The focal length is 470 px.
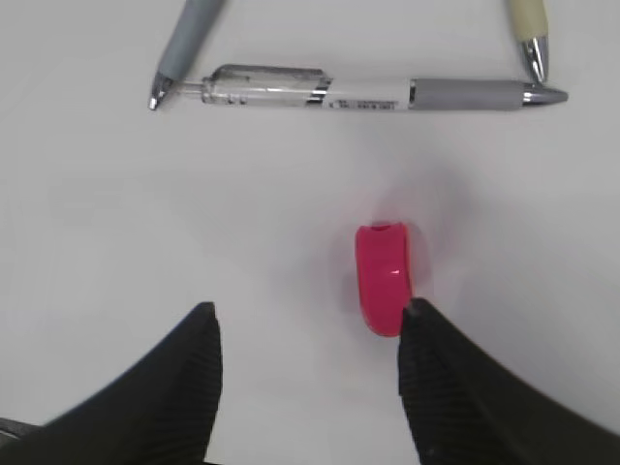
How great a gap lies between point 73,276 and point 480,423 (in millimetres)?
218

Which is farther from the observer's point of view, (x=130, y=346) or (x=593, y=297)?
(x=130, y=346)

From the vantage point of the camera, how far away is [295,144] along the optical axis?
201 mm

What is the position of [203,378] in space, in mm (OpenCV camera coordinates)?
(-23, 35, 101)

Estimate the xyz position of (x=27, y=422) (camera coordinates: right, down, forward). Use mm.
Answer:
(-158, 116, 266)

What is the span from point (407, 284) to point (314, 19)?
4.29 inches

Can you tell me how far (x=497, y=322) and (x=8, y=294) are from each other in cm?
23.8

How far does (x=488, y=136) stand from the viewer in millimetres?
187

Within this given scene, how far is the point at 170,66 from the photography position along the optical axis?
0.637 ft

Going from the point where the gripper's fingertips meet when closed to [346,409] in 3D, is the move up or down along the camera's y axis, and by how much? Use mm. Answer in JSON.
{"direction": "down", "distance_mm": 67}

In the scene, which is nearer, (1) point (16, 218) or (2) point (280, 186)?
(2) point (280, 186)

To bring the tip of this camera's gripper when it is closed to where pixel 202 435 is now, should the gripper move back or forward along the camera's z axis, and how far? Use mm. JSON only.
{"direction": "back", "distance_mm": 19}

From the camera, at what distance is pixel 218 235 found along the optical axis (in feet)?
0.709

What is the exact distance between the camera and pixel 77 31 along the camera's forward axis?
0.676 feet

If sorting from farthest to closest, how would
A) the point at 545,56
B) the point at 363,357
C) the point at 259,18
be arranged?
1. the point at 363,357
2. the point at 259,18
3. the point at 545,56

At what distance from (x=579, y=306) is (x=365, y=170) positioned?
0.339 feet

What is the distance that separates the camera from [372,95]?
0.183 meters

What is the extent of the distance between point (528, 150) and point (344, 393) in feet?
0.441

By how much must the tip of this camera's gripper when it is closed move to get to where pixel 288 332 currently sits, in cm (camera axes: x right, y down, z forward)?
(-1.0, 3.0, 10.0)

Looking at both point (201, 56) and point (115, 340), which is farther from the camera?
point (115, 340)

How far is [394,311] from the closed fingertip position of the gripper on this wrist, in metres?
0.060

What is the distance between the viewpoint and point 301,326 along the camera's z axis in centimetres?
22.0

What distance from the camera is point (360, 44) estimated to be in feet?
0.616

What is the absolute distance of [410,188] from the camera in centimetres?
19.7

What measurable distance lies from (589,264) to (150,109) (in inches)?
7.61

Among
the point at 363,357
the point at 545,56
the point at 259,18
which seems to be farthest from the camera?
the point at 363,357

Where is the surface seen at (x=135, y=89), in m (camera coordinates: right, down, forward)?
(-0.077, -0.054, 0.207)
